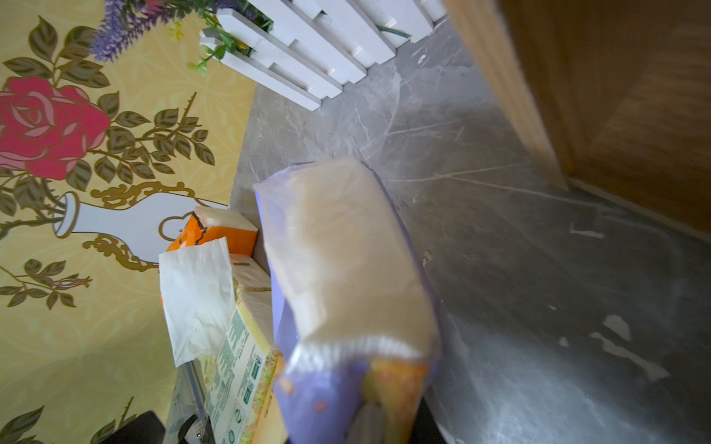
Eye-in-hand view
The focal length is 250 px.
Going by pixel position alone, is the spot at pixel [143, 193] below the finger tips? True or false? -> false
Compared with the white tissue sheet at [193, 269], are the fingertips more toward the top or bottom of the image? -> bottom
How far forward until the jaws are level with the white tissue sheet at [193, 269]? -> around 157 mm
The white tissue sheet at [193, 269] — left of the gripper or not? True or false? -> true
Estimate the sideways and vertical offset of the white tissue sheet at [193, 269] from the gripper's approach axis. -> 186 mm to the left, 75 mm down
